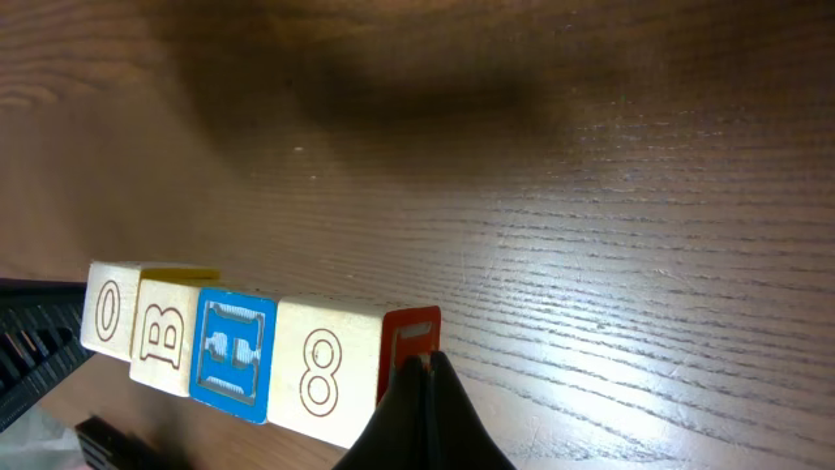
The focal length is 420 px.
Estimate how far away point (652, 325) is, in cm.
15.9
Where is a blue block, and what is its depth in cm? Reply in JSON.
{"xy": [236, 315], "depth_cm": 10.8}
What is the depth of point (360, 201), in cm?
21.7
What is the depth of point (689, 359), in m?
0.15
